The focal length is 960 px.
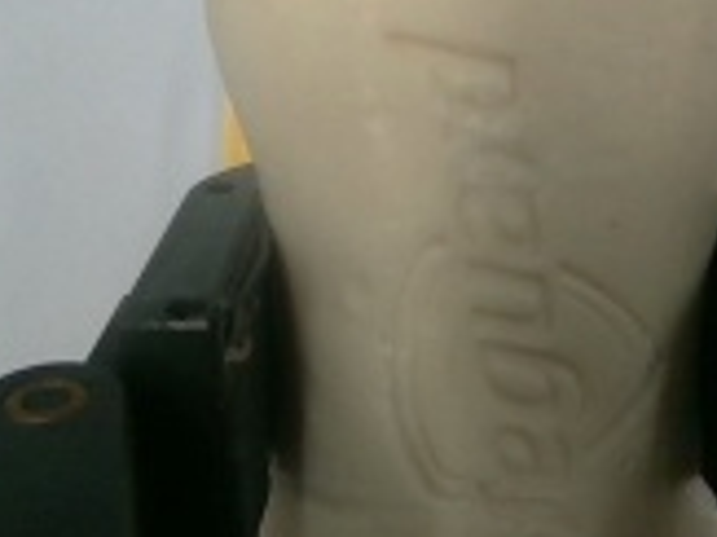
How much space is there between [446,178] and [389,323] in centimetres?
1.2

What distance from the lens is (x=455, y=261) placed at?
0.221 ft

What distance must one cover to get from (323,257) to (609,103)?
0.023 meters

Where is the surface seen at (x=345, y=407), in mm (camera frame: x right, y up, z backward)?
(-1, -10, -73)

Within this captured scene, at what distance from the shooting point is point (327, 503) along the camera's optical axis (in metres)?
0.076

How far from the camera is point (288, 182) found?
0.233 ft

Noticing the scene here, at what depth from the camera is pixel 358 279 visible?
0.070 m

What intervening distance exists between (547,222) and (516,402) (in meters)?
0.014

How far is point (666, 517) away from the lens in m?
0.078

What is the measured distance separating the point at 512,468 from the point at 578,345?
0.010 meters

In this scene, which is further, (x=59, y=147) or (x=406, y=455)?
(x=59, y=147)

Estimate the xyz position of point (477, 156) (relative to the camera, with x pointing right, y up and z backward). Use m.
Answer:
(0.008, 0.008, -0.065)

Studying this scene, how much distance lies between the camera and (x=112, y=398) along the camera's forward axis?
61 mm

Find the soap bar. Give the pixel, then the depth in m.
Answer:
(503, 266), 0.067 m

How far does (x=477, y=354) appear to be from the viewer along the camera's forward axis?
6.9 cm

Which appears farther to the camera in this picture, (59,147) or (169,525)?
(59,147)

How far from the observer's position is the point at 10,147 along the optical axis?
186 millimetres

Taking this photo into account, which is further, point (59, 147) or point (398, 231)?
point (59, 147)
